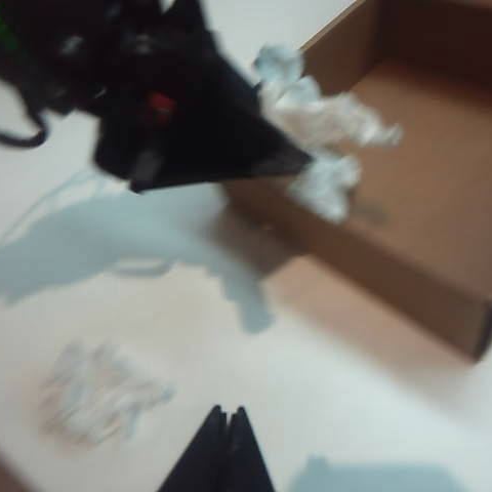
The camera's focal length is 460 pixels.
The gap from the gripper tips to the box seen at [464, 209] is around two hundred thirty-eight millimetres.
